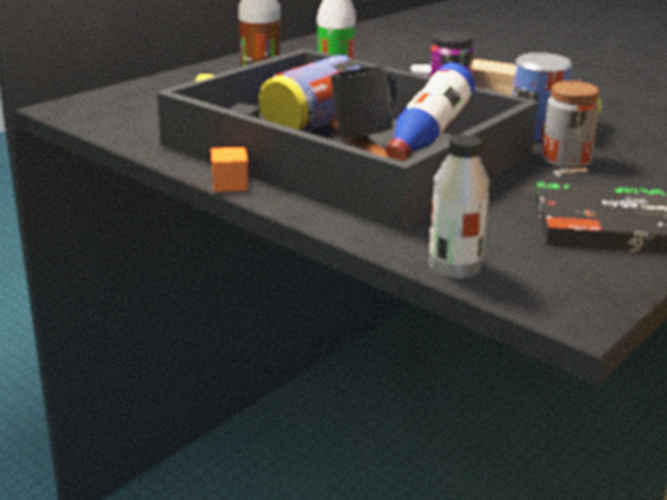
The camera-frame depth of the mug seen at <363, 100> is 109 cm.
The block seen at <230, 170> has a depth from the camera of 103 cm.
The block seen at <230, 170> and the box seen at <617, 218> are 44 cm apart.
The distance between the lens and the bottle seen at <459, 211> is 83 cm.
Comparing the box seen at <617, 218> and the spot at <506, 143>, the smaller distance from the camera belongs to the box seen at <617, 218>.
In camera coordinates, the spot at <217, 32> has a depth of 155 cm.
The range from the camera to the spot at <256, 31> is 134 cm.
